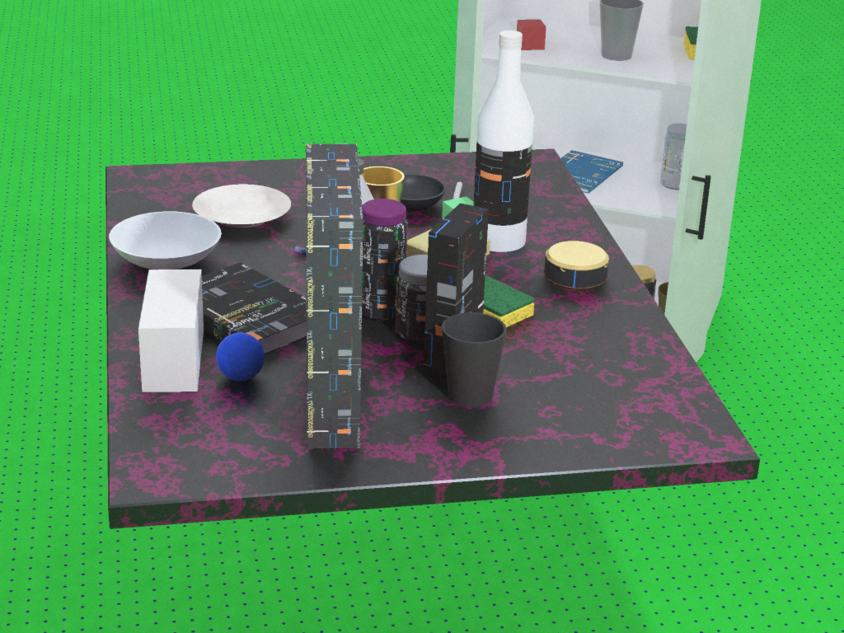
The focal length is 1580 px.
| the bowl at pixel [165, 239] camera distance | 7.2 ft |
| the ball at pixel [240, 357] range from camera | 6.0 ft |
| nearer to lens (the spot at [702, 117] / the box at pixel [171, 330]) | The box at pixel [171, 330] |
